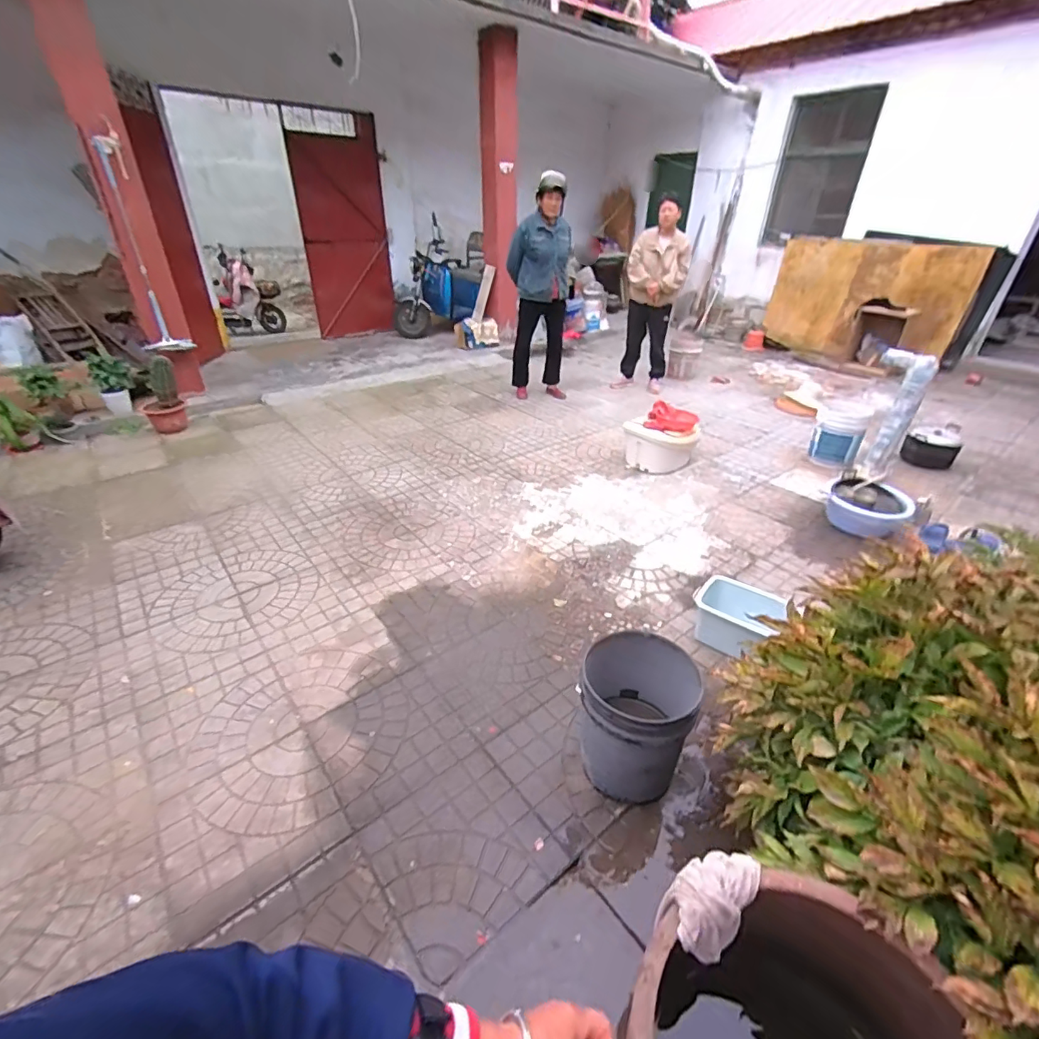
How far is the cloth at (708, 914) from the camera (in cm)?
82.7
